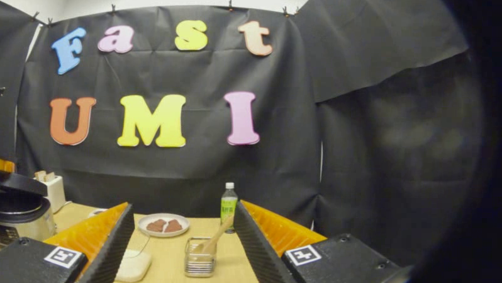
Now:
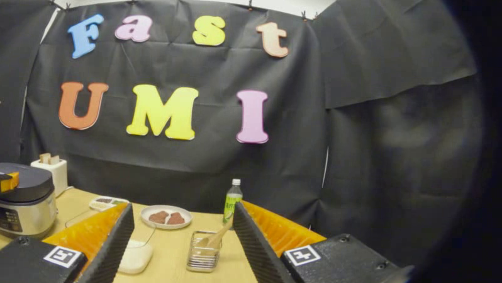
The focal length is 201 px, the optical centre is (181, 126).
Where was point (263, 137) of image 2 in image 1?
[254, 138]
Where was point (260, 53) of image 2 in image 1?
[244, 54]
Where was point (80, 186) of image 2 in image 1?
[78, 200]
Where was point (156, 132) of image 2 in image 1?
[147, 142]
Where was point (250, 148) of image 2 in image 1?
[242, 150]
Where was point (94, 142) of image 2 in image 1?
[87, 157]
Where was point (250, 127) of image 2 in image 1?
[240, 129]
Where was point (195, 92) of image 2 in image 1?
[182, 98]
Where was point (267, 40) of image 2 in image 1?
[250, 39]
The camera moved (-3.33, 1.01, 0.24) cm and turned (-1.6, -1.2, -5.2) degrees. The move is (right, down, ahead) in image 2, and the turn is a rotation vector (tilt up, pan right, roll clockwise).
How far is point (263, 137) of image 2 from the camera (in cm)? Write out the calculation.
In image 1: (254, 138)
Lens distortion: small
Corrected for the turn = (254, 138) rotated by (1.6, 1.2, 5.2) degrees = (258, 139)
Disparity in x = 258 − 263 = -5 px, too small to triangulate
Depth by eye ≈ 96.9 cm
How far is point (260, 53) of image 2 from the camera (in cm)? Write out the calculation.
In image 1: (244, 54)
Lens distortion: too large to triangulate
Depth by eye ≈ 105.7 cm
